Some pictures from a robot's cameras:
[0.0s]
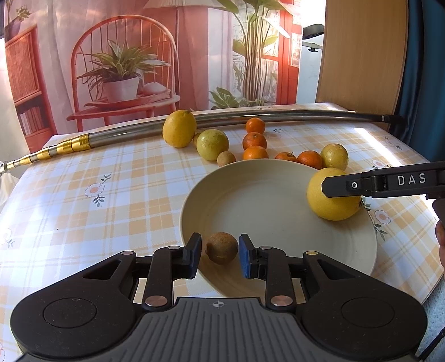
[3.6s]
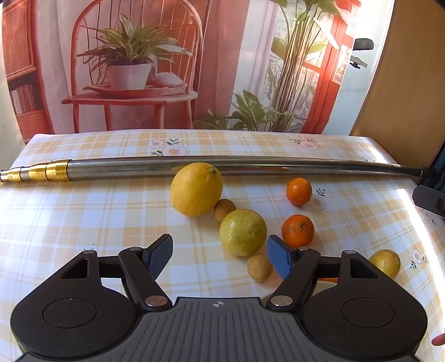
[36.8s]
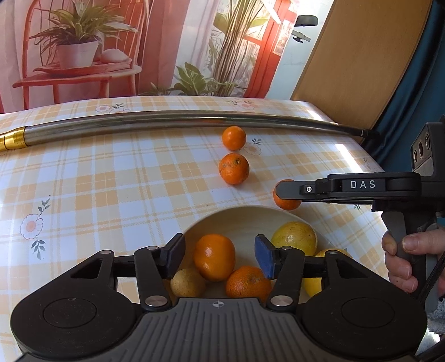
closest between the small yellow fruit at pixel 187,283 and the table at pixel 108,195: The small yellow fruit.
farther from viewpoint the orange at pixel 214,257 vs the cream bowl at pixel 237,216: The cream bowl.
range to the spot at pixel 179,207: 22.4 cm.
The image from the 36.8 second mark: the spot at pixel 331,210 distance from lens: 28.8 cm.
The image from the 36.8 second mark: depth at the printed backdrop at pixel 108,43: 47.6 cm.
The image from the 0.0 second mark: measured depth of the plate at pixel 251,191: 25.2 cm.
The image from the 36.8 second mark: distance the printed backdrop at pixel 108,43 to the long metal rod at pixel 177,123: 46.0 cm.
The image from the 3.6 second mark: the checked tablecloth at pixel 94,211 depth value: 22.2 cm.
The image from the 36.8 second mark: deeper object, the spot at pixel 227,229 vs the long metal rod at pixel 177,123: The long metal rod at pixel 177,123.
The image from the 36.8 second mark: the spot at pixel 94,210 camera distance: 19.0 cm.
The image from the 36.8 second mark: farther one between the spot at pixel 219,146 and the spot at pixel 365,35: The spot at pixel 365,35.
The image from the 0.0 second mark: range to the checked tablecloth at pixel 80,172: 29.5 cm.
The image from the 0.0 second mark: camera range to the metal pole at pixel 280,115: 43.9 cm.
